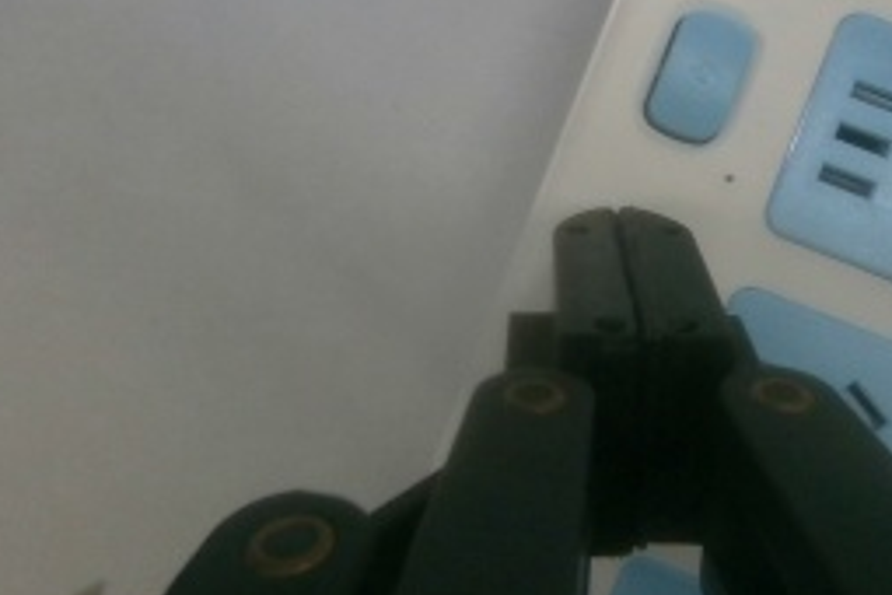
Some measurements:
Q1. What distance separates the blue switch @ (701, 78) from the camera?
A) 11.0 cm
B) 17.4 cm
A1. A) 11.0 cm

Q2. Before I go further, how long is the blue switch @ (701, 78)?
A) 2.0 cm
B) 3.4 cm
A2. A) 2.0 cm

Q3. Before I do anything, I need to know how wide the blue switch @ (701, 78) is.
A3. 1.2 cm

